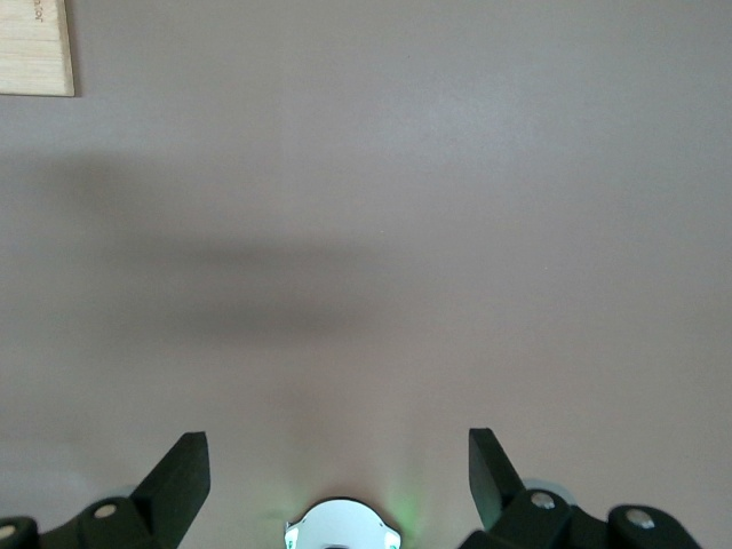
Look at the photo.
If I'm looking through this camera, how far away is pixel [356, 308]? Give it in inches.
approximately 25.1 in
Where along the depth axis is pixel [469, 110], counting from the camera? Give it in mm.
approximately 570 mm
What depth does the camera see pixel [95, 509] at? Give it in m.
approximately 0.103 m
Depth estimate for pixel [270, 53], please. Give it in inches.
approximately 22.2 in
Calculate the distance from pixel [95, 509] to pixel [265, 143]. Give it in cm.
approximately 54.6 cm
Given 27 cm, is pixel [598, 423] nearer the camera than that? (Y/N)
N
